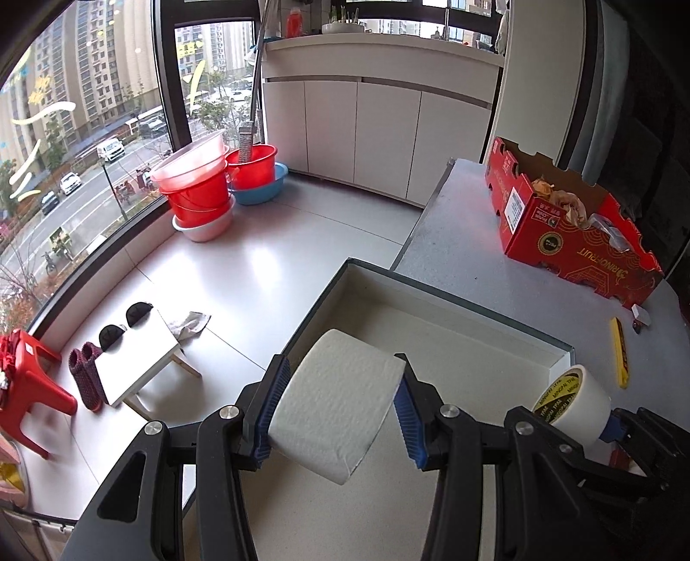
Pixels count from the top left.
Q: distance between the white tape roll located at (332, 401) and the white tray located at (496, 322), in millimeters? No need to be exact.
~156 mm

depth of the white tape roll located at (332, 401)
Use millimeters. No need to be exact.
~78 mm

Quick one: the point at (182, 458) nearer the lens than the white tray located at (496, 322)? Return a boolean.
True

Tell me how far it is between the point at (182, 458) and the point at (272, 219). Use millimeters. No need to be exact.
~1236 mm

The point at (434, 486) is further than the point at (338, 468) by how much, in millimeters? No need to be exact.
~54 mm

Which lies at the greater depth: the point at (272, 219) or the point at (224, 376)?
The point at (272, 219)

